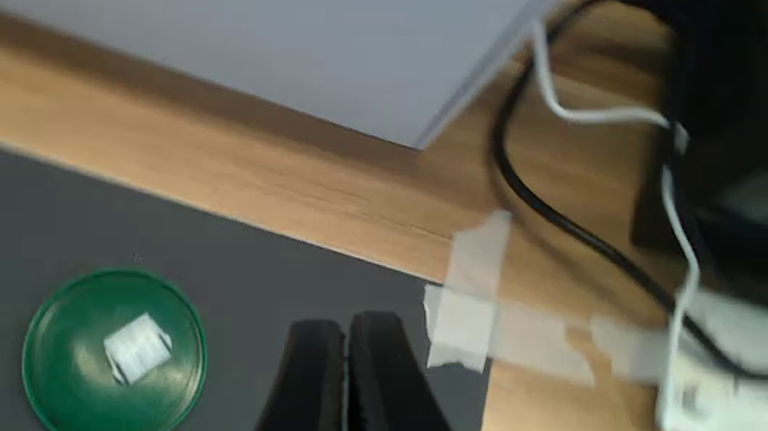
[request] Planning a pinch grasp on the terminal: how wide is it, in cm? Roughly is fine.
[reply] 3
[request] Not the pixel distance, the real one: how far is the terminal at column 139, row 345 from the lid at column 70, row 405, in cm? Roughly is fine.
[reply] 4
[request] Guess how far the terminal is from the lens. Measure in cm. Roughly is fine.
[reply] 45
